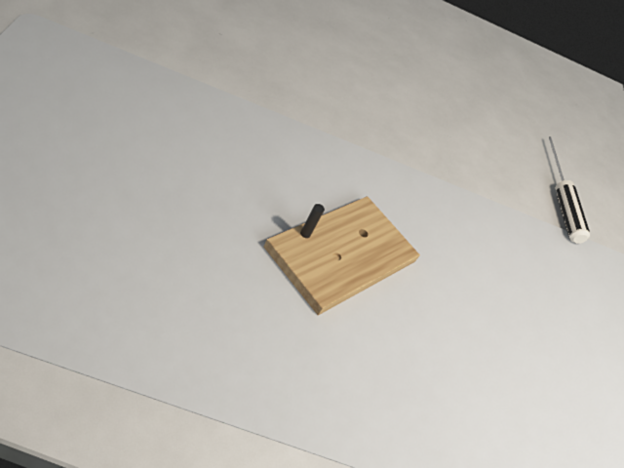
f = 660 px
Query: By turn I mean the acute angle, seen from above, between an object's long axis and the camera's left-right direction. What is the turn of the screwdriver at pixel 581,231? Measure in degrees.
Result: 88 degrees
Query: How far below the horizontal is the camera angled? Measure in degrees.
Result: 46 degrees
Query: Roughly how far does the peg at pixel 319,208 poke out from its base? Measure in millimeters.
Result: 35 mm
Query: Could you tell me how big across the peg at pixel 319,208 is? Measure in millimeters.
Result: 9 mm
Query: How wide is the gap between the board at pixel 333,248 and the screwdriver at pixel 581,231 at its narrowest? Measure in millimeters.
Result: 196 mm
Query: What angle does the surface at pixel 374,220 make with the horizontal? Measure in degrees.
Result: 0 degrees
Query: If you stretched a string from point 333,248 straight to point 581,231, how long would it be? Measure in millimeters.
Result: 284 mm
